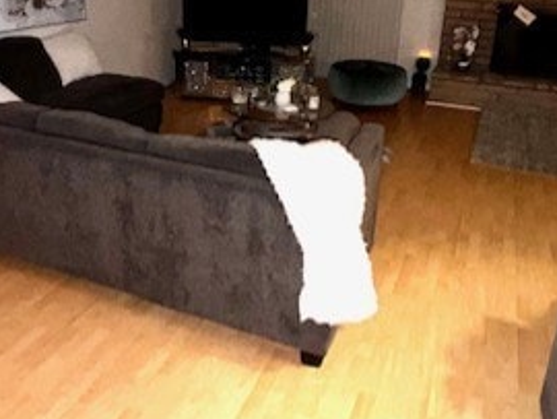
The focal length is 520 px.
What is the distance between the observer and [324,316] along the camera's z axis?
1913 mm

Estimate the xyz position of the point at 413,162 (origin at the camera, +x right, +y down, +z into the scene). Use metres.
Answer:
(1.02, -0.40, 4.00)

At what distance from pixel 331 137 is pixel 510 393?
116 centimetres

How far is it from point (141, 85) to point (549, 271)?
2.90 metres

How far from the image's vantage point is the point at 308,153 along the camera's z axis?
1.75 m

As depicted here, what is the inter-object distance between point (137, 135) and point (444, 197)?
7.33ft

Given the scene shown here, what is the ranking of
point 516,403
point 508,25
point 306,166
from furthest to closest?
point 508,25 > point 516,403 > point 306,166

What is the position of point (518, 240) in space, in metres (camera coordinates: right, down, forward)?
(1.34, 0.14, 3.02)

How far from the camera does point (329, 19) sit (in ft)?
19.3

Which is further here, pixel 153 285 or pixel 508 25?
pixel 508 25

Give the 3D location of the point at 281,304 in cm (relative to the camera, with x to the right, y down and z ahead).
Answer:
(1, 33, 200)

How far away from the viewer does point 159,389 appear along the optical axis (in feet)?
6.52

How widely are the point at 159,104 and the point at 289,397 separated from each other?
264cm

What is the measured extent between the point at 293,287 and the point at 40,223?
1190 mm

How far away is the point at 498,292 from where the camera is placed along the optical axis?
103 inches

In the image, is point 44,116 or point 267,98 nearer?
point 44,116

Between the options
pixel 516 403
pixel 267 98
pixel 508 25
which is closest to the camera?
pixel 516 403

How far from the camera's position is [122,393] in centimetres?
196

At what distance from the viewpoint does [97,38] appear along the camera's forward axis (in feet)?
14.5

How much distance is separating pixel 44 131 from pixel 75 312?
2.62 feet

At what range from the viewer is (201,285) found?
2.10m

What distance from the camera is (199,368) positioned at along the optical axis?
2.08 m
